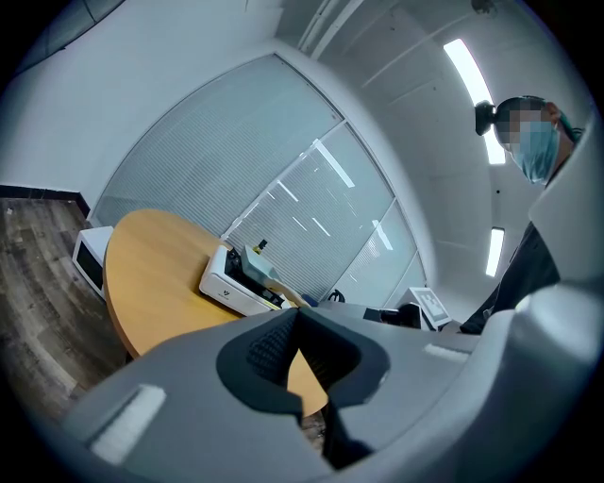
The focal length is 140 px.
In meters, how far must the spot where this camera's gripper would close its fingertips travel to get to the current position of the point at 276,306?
0.340

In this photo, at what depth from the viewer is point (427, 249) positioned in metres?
2.102

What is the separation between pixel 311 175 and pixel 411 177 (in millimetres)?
1635

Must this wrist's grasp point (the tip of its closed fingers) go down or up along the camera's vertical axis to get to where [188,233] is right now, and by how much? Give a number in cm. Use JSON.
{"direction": "up", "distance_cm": 8.4}

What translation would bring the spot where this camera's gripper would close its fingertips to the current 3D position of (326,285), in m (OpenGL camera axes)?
(0.225, -0.392, -1.242)

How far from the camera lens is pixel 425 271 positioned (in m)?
2.192

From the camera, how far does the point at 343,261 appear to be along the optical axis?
4.547 ft

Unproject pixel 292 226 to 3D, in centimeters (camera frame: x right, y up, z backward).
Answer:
(-8.3, 10.9, -114.2)

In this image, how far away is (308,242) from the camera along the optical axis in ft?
3.987

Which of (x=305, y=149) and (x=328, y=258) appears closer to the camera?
(x=305, y=149)

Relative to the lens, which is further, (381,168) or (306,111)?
(381,168)

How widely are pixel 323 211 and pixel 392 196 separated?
1.017 meters

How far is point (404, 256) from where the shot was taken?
1.817 m

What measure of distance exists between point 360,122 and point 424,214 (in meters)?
1.769

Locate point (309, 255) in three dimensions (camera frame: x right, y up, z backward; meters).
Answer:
(0.059, -0.131, -1.236)

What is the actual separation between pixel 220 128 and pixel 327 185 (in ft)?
3.242

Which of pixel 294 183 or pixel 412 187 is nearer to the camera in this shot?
pixel 294 183

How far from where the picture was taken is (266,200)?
40.89 inches

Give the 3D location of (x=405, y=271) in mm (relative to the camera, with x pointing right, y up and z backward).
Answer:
(1590, -480, -1894)

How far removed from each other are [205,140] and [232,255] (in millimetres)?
951

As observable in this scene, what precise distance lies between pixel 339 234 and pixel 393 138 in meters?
1.542

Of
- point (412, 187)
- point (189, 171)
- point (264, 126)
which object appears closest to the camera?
point (189, 171)

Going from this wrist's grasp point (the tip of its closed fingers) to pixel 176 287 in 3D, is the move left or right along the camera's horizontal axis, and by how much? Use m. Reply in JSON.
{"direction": "left", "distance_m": 0.282}

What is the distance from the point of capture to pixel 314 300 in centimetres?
130.3

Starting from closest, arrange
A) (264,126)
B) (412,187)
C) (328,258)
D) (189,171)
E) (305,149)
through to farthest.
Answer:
1. (189,171)
2. (264,126)
3. (305,149)
4. (328,258)
5. (412,187)

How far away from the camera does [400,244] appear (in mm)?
1734

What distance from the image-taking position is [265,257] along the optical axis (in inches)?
43.32
